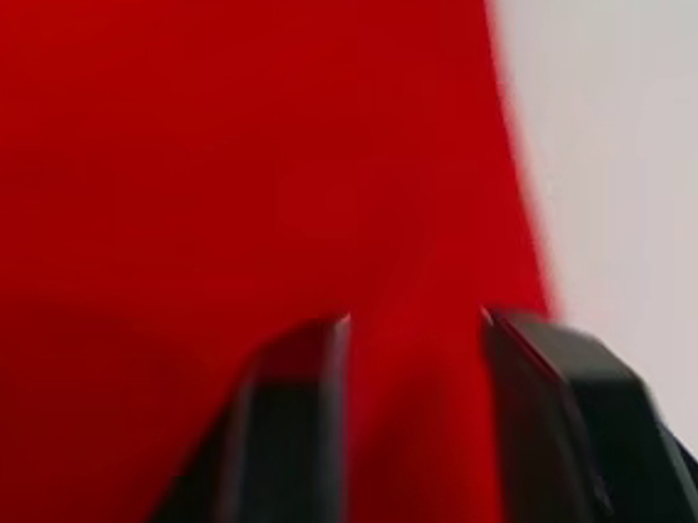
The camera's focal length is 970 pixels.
range to the point at x=632, y=395: 7.3 cm
distance from the point at x=479, y=75 to the point at x=492, y=141: 1.4 cm
true distance the point at x=292, y=511 to the point at x=625, y=423: 2.5 cm
line length the point at x=605, y=386 to the point at x=588, y=514: 1.1 cm
